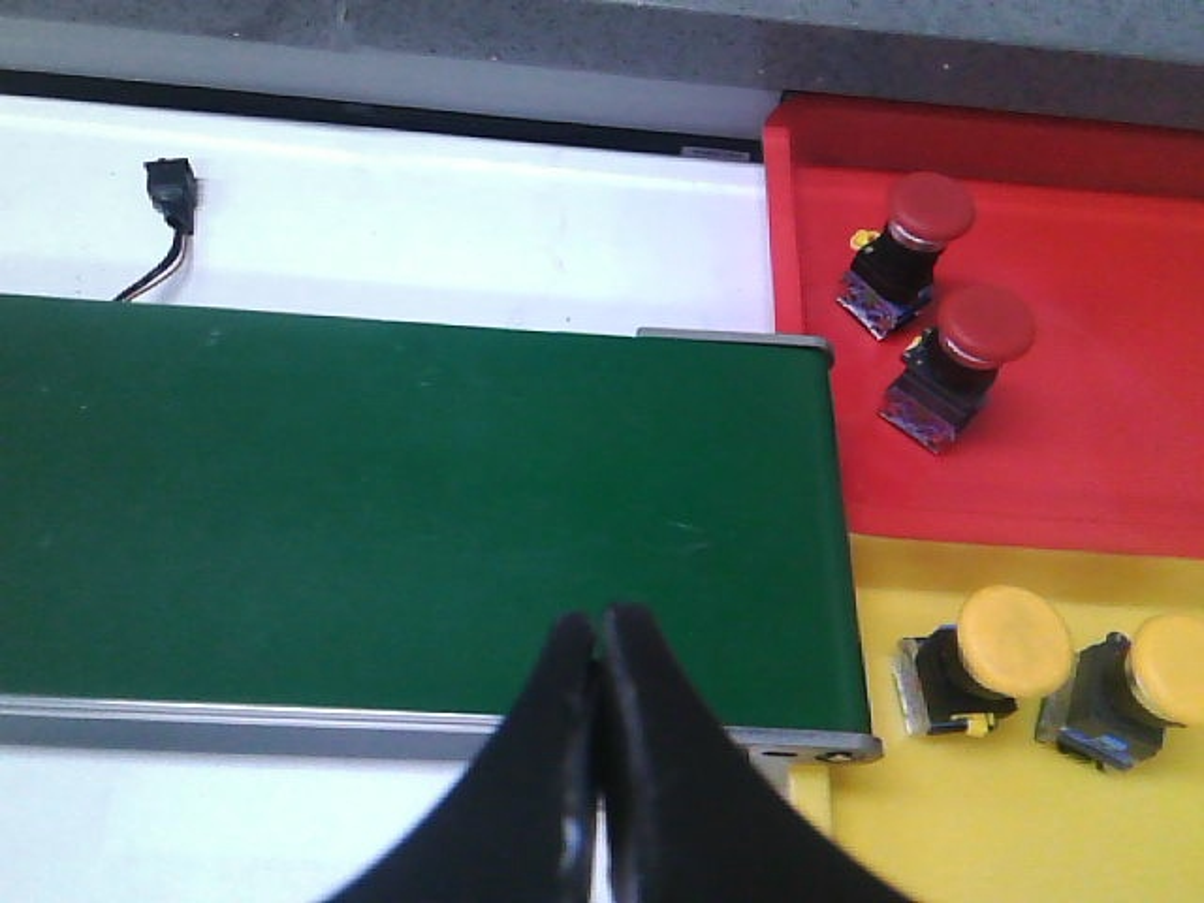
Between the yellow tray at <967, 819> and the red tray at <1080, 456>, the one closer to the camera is the yellow tray.
